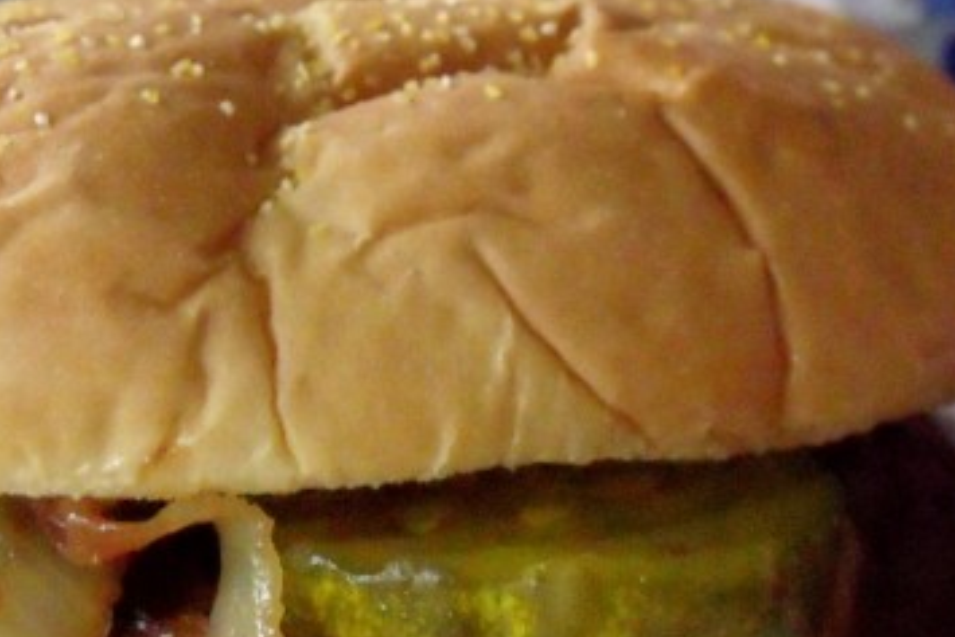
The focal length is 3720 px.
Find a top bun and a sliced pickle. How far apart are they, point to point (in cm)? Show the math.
Top bun: pixel (310, 243), depth ~ 26.5 cm
Sliced pickle: pixel (566, 576), depth ~ 26.3 cm
Gap in the image plane ~ 3.0 cm
Depth gap = 26.5 - 26.3 = 0.2 cm
Distance = sqrt(gap in the image plane**2 + depth gap**2) = sqrt(3.0**2 + 0.2**2) = 3.0 cm
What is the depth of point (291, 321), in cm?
26.1
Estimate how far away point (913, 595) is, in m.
0.295
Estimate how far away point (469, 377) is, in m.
0.259
